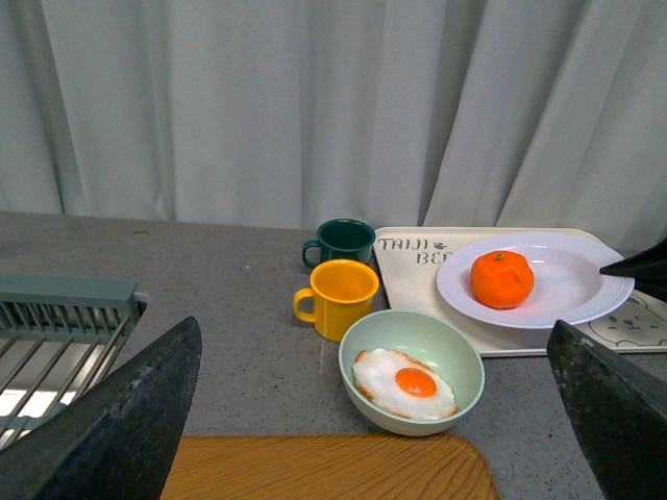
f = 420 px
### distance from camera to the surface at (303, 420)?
15.0 in

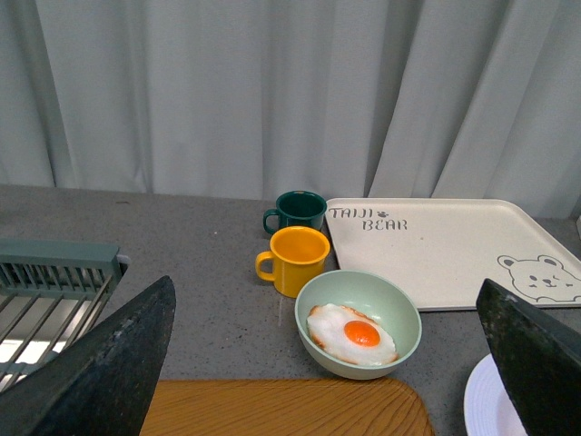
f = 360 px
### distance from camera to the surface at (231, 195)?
26.8 in

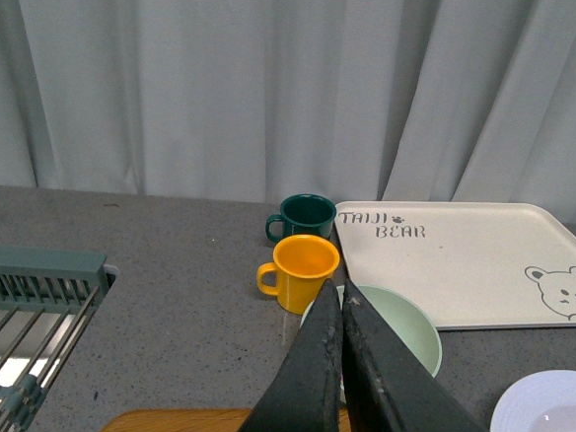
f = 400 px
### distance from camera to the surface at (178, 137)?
24.4 in

